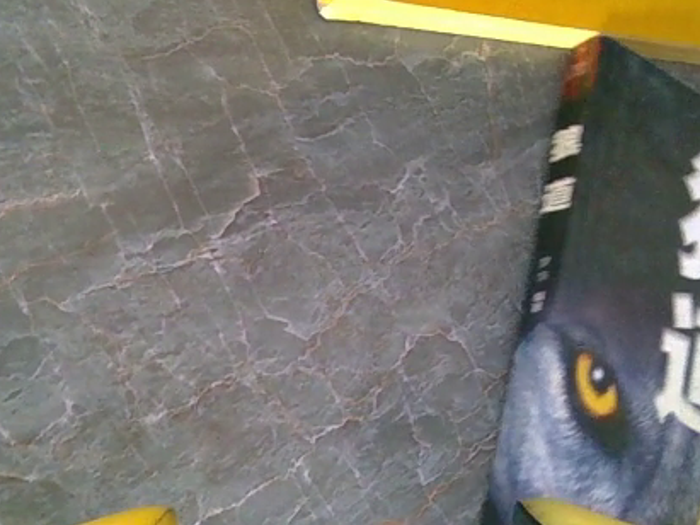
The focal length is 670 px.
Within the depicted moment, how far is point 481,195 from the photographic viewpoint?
7.87 inches

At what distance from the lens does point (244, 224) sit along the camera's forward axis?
161 millimetres

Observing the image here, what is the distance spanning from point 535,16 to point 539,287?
0.081 m

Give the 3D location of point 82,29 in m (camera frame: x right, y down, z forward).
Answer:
(-0.059, -0.051, 0.148)

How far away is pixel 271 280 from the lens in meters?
0.163

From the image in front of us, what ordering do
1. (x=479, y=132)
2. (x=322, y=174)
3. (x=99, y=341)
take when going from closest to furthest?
1. (x=99, y=341)
2. (x=322, y=174)
3. (x=479, y=132)

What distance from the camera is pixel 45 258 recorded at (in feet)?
0.453

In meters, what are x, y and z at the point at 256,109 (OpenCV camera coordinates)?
(-0.023, -0.038, 0.166)

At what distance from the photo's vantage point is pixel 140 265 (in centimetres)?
14.8

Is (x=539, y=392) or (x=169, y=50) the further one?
(x=539, y=392)

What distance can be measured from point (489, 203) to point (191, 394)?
0.104m

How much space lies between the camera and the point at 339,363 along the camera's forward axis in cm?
17.0

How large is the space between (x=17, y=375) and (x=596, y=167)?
0.168 m

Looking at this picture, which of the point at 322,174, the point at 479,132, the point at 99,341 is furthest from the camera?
the point at 479,132

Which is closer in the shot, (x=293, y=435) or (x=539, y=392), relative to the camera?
(x=293, y=435)

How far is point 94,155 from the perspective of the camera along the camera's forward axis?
146mm

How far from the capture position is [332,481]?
0.165 metres

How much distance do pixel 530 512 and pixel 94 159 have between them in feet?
0.372

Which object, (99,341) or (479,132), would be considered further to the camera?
(479,132)

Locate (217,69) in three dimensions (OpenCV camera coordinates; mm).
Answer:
(-32, -46, 162)

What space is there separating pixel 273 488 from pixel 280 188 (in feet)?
0.238

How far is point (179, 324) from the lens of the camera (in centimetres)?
15.0
